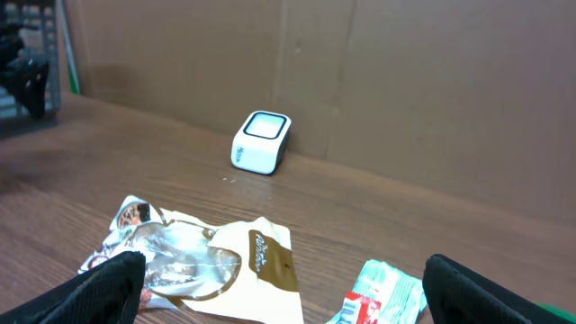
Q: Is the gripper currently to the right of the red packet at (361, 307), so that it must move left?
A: no
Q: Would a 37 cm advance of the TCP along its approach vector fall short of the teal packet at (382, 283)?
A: no
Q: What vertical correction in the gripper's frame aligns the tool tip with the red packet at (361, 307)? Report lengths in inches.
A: down by 6.8
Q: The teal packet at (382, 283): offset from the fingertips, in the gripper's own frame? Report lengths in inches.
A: right by 4.0 / down by 6.9 / forward by 6.1
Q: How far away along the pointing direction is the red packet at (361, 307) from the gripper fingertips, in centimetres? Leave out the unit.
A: 12.4
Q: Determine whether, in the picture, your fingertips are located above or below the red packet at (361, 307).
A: above
